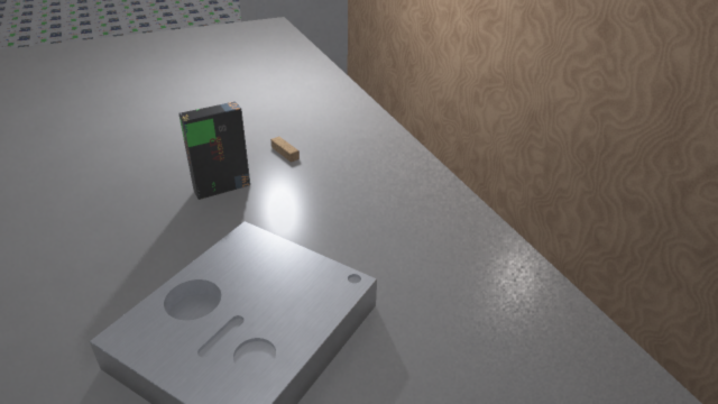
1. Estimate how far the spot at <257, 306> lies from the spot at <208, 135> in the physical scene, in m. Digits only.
0.25
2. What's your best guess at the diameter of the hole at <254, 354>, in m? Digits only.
0.04
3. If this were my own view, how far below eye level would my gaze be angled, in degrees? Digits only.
36
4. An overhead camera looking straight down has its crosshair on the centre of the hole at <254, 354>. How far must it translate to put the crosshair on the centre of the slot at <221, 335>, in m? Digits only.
0.04
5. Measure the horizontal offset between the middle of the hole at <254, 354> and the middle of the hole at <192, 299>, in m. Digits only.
0.09
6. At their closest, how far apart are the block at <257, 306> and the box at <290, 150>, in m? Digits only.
0.19
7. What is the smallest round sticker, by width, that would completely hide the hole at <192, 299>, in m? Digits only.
0.05
